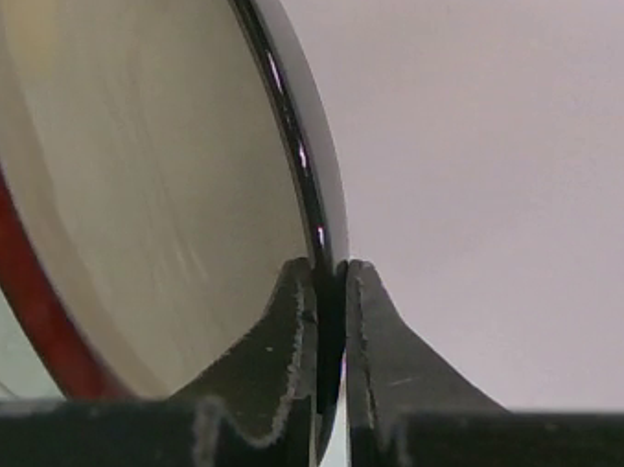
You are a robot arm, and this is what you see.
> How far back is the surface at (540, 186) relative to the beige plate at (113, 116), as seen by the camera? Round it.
0.27 m
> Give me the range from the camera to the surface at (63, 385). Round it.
0.27 m
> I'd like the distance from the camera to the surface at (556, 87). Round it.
0.44 m
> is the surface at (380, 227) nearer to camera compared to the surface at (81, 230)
no
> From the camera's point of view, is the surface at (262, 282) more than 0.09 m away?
yes
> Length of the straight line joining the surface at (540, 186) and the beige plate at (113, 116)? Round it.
0.34 m
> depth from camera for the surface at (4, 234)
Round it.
0.27 m
